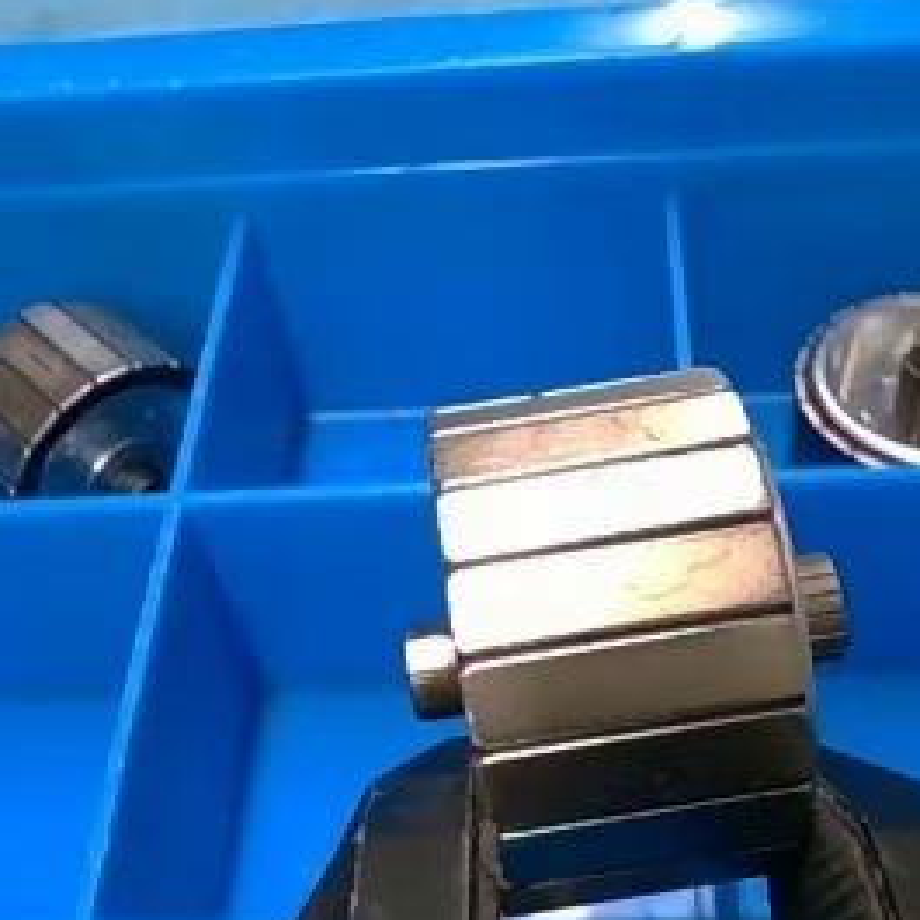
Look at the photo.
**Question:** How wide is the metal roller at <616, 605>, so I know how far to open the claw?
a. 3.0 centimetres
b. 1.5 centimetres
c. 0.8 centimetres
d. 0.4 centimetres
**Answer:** a

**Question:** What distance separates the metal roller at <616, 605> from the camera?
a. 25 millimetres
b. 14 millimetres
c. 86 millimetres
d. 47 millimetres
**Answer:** c

